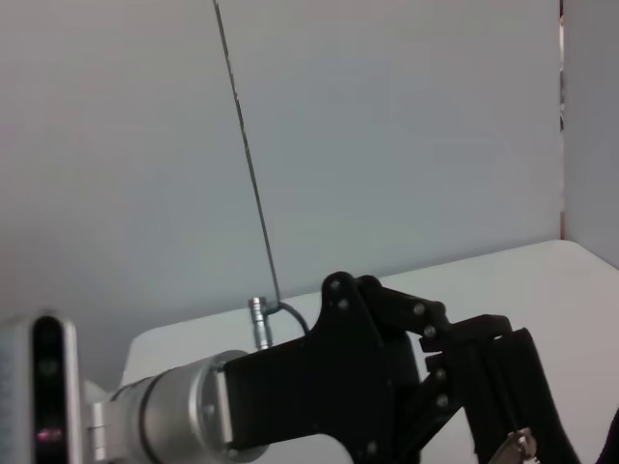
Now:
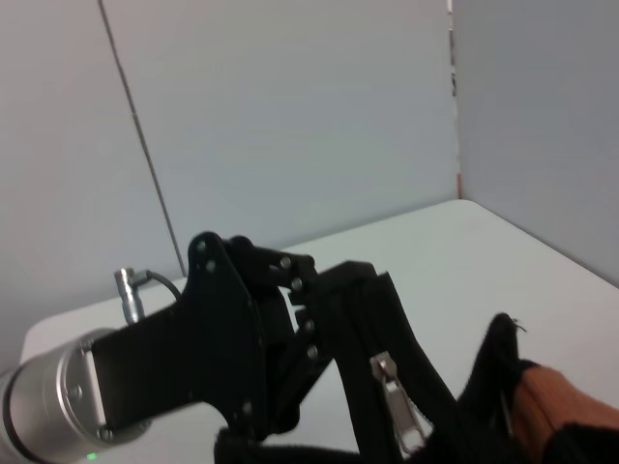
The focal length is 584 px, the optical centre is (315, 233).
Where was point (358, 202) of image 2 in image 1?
[453, 237]
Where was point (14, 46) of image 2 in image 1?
[142, 78]
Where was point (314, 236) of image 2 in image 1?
[407, 268]
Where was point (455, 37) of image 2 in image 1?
[565, 74]
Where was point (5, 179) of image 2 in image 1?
[124, 198]
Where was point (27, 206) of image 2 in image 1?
[141, 224]
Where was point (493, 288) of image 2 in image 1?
[597, 338]
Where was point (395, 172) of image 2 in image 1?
[494, 209]
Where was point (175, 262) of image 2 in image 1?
[270, 285]
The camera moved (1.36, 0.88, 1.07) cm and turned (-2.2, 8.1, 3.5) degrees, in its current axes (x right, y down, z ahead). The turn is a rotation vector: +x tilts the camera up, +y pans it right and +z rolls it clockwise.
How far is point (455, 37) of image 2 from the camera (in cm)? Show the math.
Same point in image 1: (565, 74)
Lens distortion: small
Without the rotation = (565, 74) rotated by (2.2, -8.1, -3.5) degrees = (464, 46)
Parallax in x = 464 - 455 = 9 px, too small to triangulate
Depth by eye ~ 74.2 cm
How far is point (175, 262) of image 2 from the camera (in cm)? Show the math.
Same point in image 1: (270, 285)
Lens distortion: small
Without the rotation = (270, 285) rotated by (2.2, -8.1, -3.5) degrees = (188, 269)
Parallax in x = 188 - 175 = 13 px
Pixels from centre = 188 - 315 = -127 px
Depth = (focal length * move right - pixels from centre * move ahead) / parallax = (584 * 1.36 - (-127) * 1.07) / 13 = (794.24 - (-135.89)) / 13 = 930.13 / 13 = 71.5 cm
